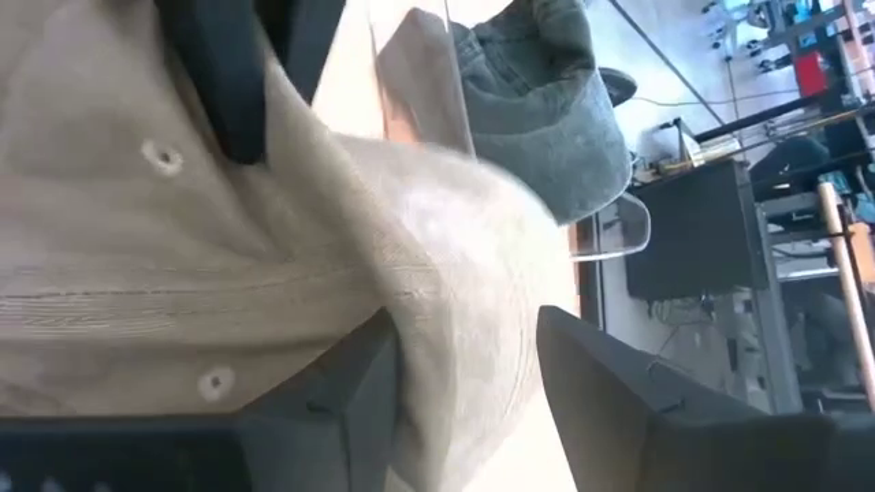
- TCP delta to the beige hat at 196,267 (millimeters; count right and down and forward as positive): [-65, -17, -4]
